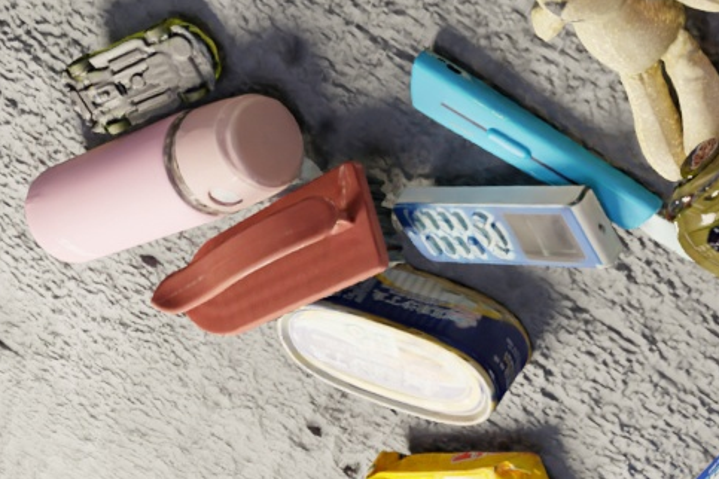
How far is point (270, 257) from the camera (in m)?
0.729
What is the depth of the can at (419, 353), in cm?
80.9
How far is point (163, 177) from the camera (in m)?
0.782
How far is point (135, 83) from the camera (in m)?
0.772
